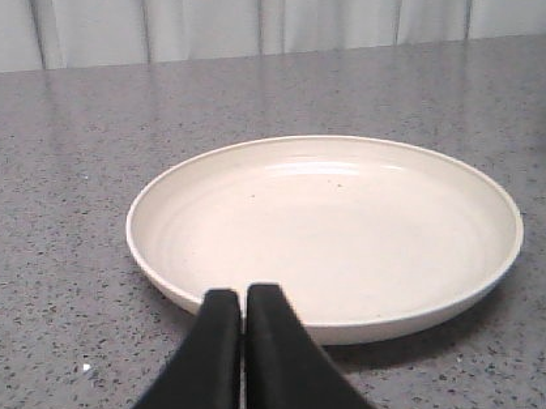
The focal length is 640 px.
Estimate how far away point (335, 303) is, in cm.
29.5
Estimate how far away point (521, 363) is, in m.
0.262
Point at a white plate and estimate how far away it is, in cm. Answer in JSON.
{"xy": [383, 237], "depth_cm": 34.6}
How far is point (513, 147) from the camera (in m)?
0.461
